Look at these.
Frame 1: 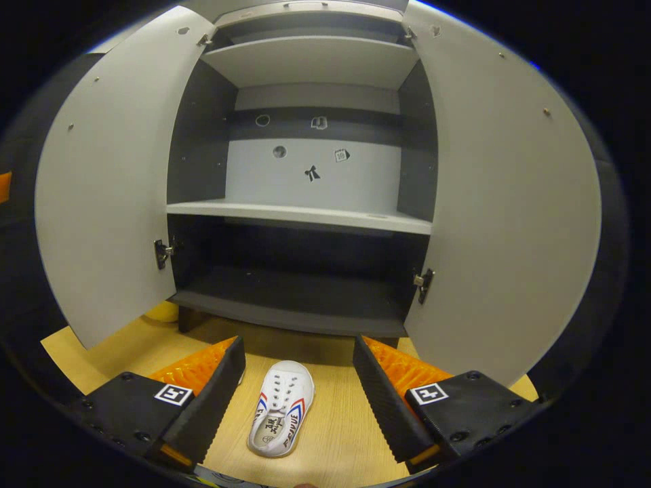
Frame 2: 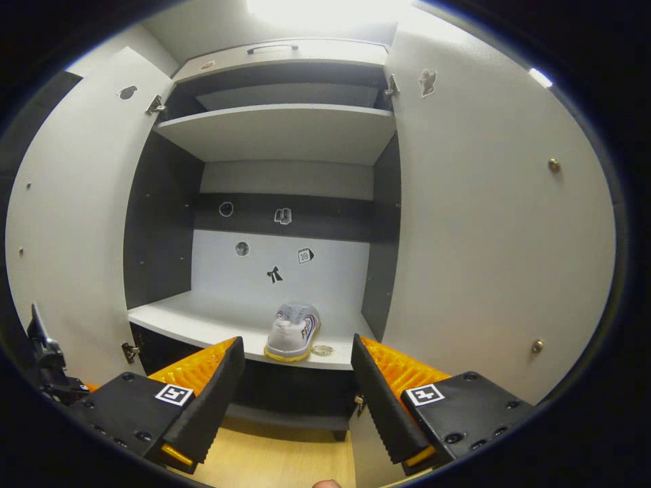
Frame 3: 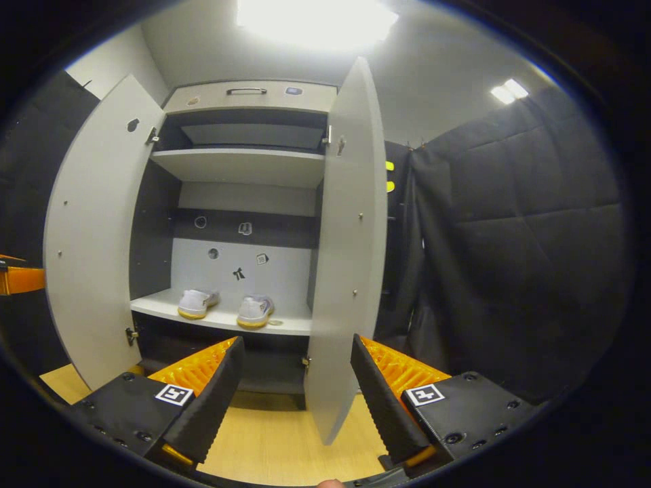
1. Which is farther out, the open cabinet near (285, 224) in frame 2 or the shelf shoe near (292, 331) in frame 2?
The open cabinet
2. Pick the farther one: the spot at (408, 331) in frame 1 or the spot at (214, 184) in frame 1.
The spot at (214, 184) in frame 1
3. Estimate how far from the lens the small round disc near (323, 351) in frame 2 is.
About 31.0cm
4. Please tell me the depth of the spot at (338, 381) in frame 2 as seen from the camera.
About 42.8cm
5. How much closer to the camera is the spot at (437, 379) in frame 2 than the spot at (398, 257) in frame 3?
103.5cm
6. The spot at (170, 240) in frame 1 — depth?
About 33.2cm
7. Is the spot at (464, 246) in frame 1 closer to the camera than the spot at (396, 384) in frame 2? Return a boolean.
False
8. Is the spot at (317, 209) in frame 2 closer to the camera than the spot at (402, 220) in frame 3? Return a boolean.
True
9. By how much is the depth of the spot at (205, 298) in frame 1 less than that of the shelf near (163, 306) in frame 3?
6.1cm
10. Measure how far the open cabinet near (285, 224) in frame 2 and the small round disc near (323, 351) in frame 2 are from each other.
About 36.2cm
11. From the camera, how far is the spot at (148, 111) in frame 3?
About 29.3cm
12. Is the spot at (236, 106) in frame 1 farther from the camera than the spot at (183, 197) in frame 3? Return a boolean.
False
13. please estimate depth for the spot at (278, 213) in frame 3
About 71.5cm
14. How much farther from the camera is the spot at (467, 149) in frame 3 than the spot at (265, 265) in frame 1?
19.4cm
